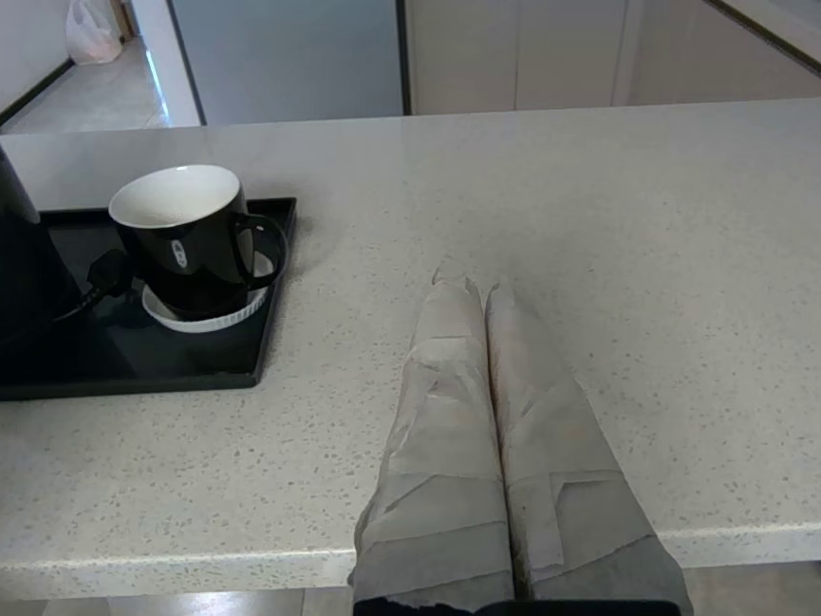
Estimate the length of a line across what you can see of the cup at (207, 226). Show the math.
Physical span ≈ 9.0 cm
Edge pixels: (143, 279), (243, 197)
Apparent span = √((243 - 143)² + (279 - 197)²) = 129 px
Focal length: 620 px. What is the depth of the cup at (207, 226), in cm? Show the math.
Depth = focal length · physical span / apparent span = 620 · 9.0 / 129 = 43.3 cm
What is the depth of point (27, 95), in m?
3.21
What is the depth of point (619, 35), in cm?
170.5
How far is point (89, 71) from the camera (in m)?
3.61
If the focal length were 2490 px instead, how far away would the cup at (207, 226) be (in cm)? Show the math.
Depth = focal length · physical span / apparent span = 2490 · 9.0 / 129 = 173.7 cm
